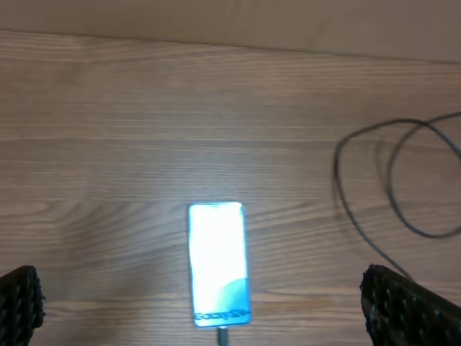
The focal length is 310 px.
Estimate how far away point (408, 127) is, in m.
0.521
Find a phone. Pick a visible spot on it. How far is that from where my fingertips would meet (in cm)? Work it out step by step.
Where the fingertips would meet: at (188, 284), depth ≈ 9.5 cm
Phone: at (217, 241), depth ≈ 41.9 cm
Ahead = object depth - fingertip depth = 41.9 - 9.5 = 32.4 cm
Right of the fingertips ≈ 3.5 cm
Down from the fingertips ≈ 5.7 cm
Straight-line distance = √(ahead² + right² + down²) = √(32.4² + 3.5² + 5.7²) = 33.1 cm
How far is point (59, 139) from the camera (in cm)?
42.7
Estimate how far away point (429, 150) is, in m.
0.516
